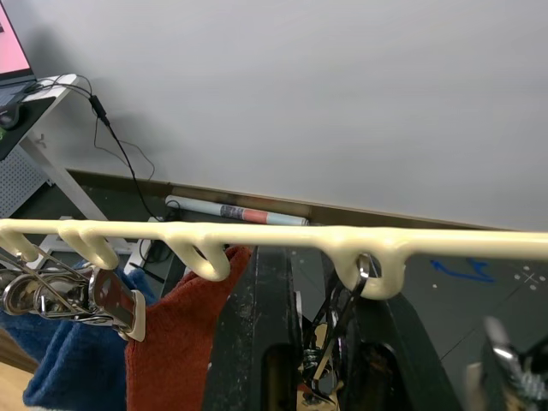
Operator: What depth would a depth sensor at the camera report for point [218, 270], in cm?
Robot: 8.0 centimetres
Operator: Does the camera see point [441, 265] at a greater distance than the empty metal clip at [345, 312]?
Robot: yes
Operator: Which is nearest the camera out of point [153, 253] and point [413, 330]?
Robot: point [413, 330]
Operator: If you stretched a string from point [413, 330] straight to point [153, 253], how long would it be, in cm?
Robot: 130.0 centimetres
Operator: As seen in the photo, which lies farther from the camera: point [182, 199] or point [366, 298]?
Robot: point [182, 199]
